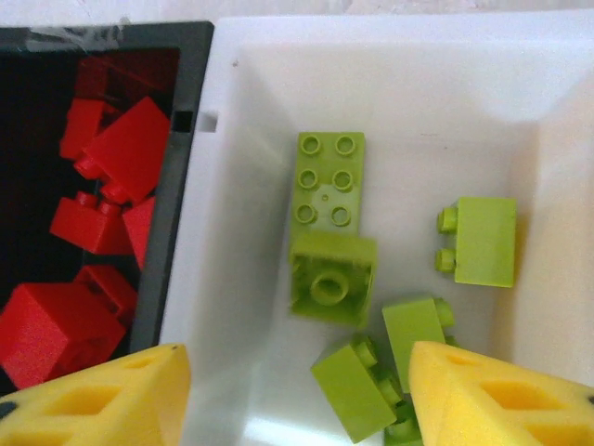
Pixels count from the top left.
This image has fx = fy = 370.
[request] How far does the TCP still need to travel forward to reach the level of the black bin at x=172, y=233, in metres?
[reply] 0.033 metres.
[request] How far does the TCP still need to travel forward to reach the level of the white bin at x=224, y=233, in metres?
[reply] 0.037 metres.
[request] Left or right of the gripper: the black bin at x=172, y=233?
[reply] Left.
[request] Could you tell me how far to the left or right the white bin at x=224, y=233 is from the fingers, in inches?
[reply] Left: 0.9 inches.
